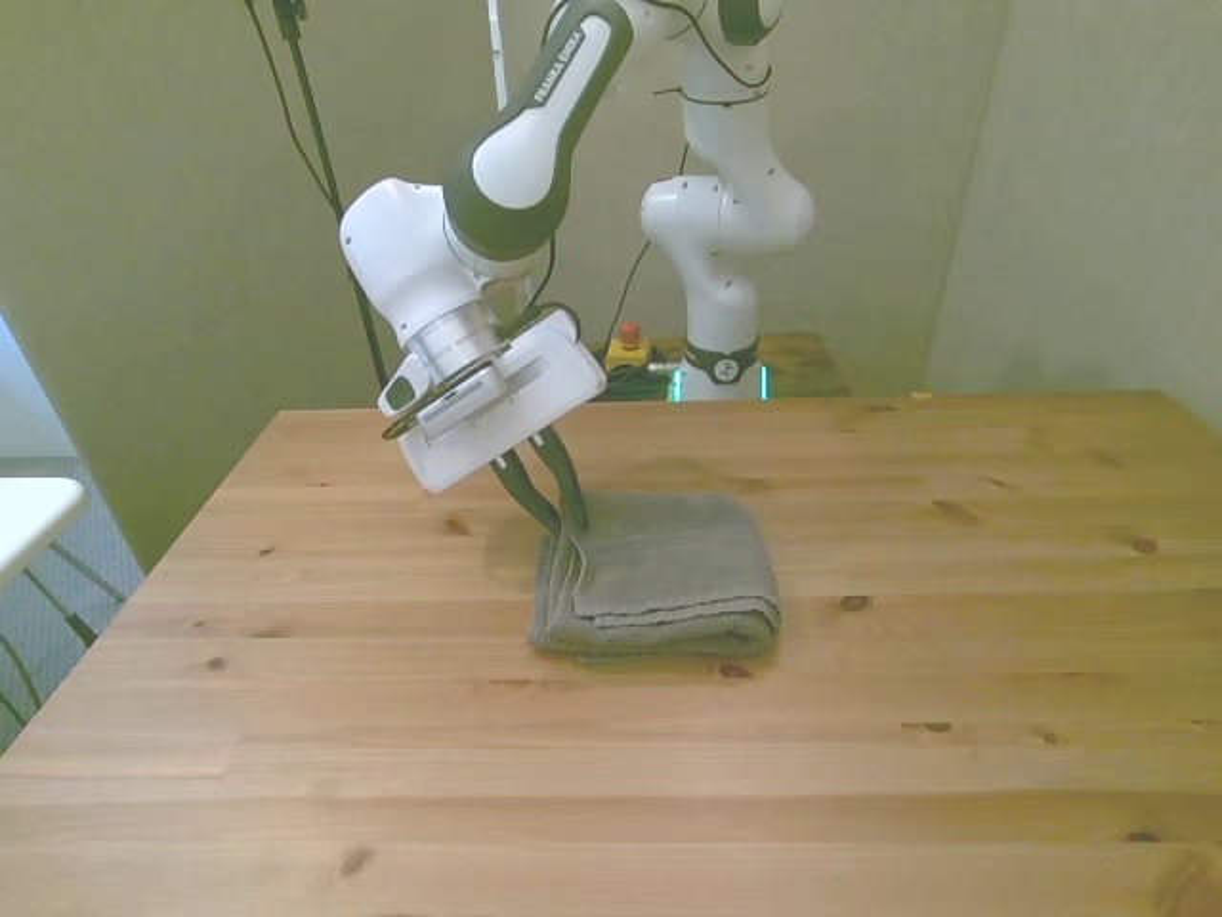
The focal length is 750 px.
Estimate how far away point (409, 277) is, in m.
0.63
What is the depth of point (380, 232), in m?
0.63
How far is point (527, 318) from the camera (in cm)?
65.7
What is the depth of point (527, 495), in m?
0.69
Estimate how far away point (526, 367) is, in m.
0.66
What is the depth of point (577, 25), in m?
0.62
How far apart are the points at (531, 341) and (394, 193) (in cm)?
16.9
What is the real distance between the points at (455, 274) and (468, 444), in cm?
15.0
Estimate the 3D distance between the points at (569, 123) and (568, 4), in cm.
11.6
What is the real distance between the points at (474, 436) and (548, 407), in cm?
7.6
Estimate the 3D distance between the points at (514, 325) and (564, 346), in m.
0.05
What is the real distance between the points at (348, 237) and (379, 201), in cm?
4.0
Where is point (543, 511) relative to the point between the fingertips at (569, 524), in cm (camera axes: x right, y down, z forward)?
-2.4, -1.3, -0.5
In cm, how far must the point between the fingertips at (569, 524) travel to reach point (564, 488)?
4.0
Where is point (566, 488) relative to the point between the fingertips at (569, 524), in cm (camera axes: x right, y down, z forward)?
-0.2, -3.4, -2.0
